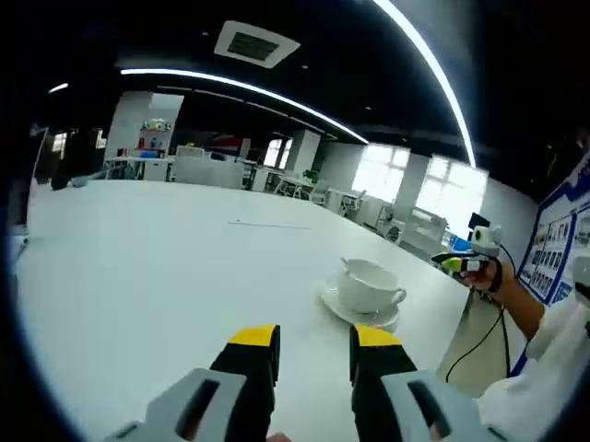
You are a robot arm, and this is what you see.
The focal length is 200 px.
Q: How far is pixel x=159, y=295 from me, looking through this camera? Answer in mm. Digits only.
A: 191
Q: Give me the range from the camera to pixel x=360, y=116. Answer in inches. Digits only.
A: 143.4
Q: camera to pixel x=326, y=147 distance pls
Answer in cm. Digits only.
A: 559.0
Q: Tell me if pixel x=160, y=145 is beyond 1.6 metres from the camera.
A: Yes.
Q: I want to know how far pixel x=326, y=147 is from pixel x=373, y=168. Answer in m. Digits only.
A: 1.607
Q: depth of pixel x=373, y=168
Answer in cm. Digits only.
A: 506.3
